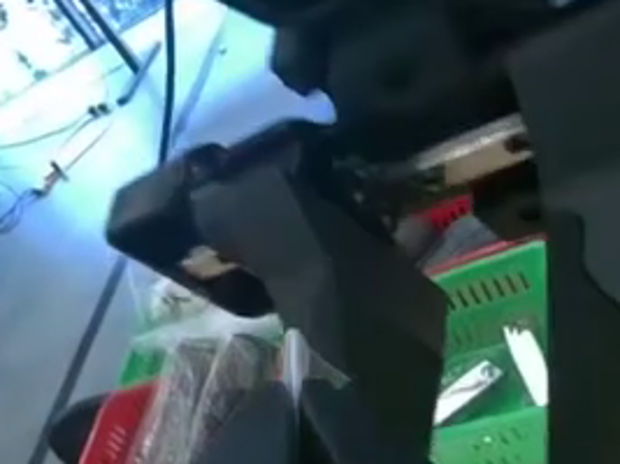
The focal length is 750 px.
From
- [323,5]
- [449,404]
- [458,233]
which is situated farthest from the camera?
[458,233]

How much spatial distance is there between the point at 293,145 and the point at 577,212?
0.061m

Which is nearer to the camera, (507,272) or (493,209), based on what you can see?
(493,209)

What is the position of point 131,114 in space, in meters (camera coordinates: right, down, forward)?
(-1.035, -0.671, 4.281)

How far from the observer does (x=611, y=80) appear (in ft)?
0.363

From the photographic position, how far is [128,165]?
12.221 feet

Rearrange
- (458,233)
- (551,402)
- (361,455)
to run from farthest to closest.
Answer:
(458,233)
(551,402)
(361,455)

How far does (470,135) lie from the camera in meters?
0.149

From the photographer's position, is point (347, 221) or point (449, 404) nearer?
point (347, 221)

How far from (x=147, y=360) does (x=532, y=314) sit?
0.265m

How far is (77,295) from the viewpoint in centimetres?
291.9

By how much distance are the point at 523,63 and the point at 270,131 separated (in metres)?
0.059

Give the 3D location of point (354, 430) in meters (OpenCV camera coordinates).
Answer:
(0.005, 0.023, 0.086)

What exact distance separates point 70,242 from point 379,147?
134.53 inches

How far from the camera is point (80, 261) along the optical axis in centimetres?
317.1

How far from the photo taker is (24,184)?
166.59 inches

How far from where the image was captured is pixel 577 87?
0.113m

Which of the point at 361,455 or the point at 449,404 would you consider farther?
the point at 449,404

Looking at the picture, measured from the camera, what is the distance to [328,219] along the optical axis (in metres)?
0.149

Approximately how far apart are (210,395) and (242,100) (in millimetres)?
3053

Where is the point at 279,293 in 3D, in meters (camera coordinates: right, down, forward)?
(-0.006, 0.012, 0.147)

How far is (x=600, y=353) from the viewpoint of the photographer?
0.104 meters

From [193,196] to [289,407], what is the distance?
2.85 inches
